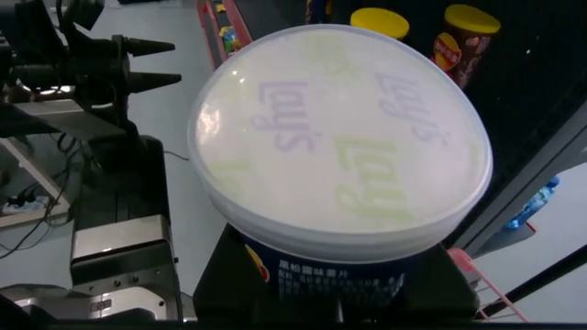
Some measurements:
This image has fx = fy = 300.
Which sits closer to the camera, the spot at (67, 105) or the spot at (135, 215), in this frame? the spot at (67, 105)
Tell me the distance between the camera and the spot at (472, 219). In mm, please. 558 mm
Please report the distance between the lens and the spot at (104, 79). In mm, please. 414 mm
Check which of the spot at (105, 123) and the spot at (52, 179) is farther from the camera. the spot at (52, 179)
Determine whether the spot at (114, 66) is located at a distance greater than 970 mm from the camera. nope
